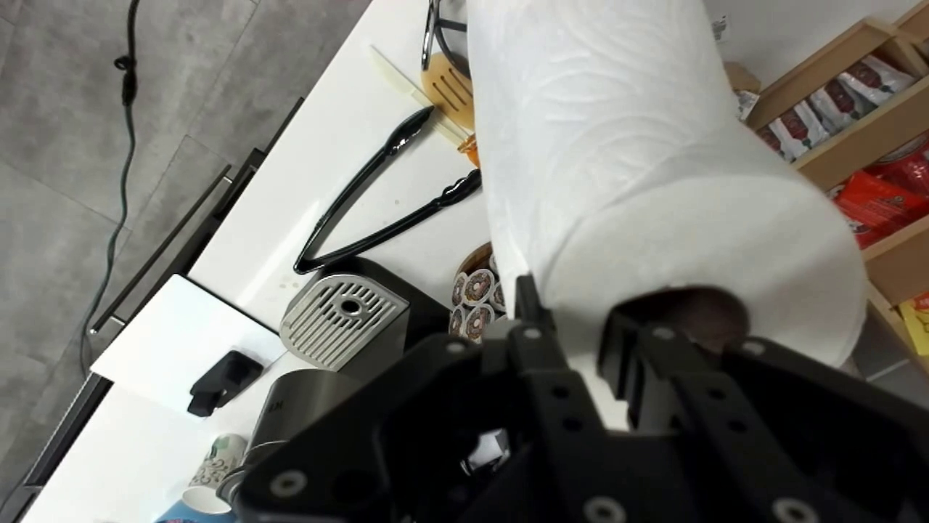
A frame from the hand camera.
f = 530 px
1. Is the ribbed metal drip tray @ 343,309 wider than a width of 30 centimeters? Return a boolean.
False
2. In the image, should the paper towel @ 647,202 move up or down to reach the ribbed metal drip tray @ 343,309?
Down.
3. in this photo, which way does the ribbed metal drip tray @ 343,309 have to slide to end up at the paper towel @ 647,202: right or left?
Right.
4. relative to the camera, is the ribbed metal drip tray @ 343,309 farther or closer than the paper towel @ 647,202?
Farther.
